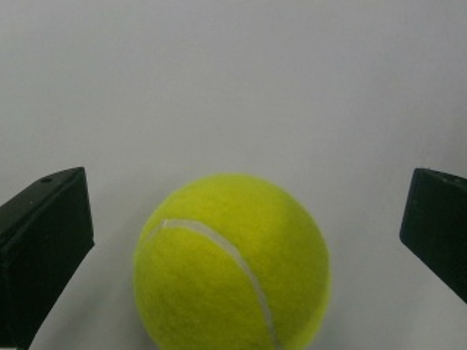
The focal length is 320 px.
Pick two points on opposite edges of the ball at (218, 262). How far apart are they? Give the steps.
True size ≈ 5.9 cm
Edge pixels: (135, 262), (328, 262)
Apparent size = 328 - 135 = 193 px
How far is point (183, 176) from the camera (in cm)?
15.7
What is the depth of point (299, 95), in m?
0.193
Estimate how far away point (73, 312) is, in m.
0.126
